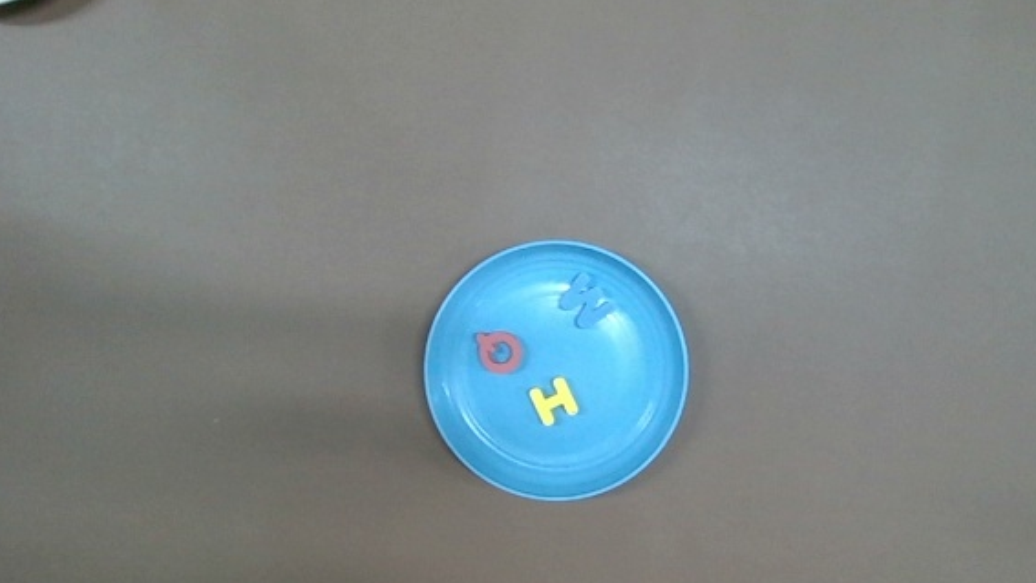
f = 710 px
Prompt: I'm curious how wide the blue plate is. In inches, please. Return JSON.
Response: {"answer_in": 7.8}

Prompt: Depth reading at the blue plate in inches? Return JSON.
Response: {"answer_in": 21.6}

